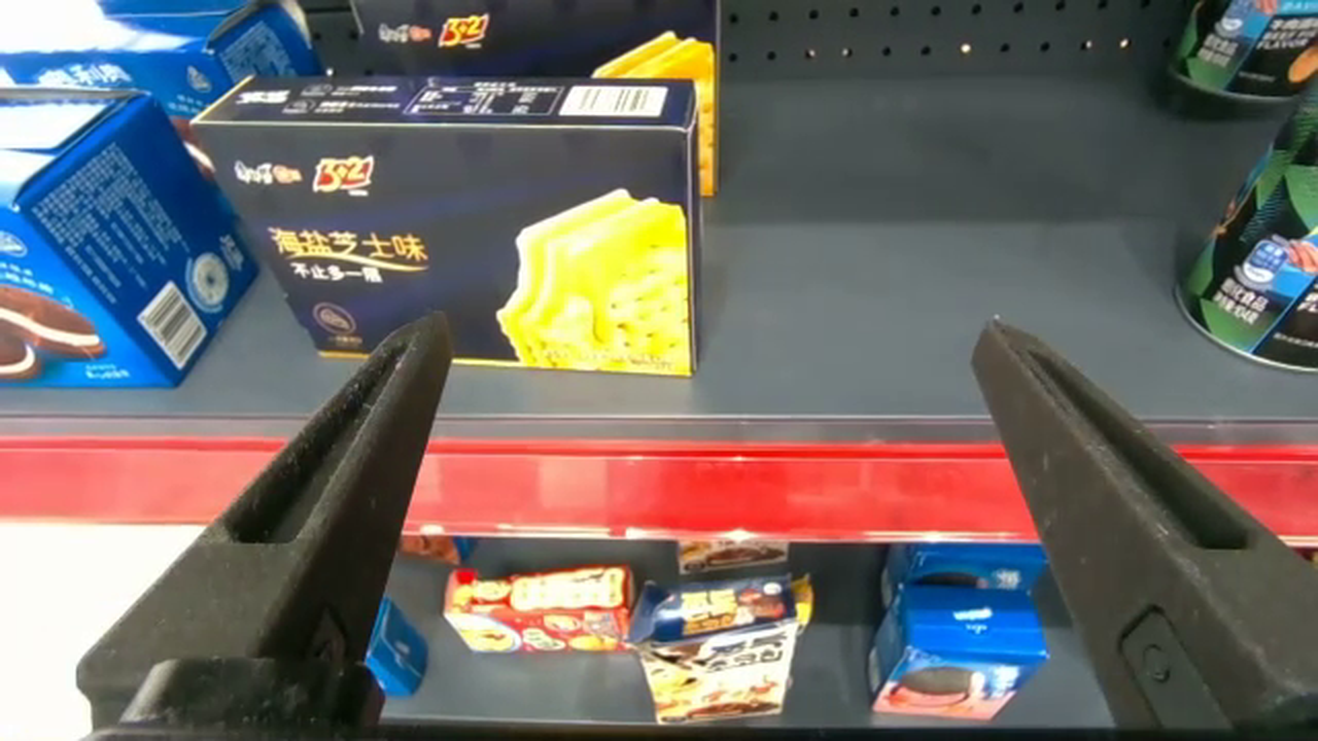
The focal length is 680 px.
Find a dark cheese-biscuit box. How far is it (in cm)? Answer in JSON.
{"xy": [484, 227], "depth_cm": 22.4}
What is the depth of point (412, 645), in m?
0.587
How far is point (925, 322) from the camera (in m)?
0.282
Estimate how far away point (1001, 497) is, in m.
0.249
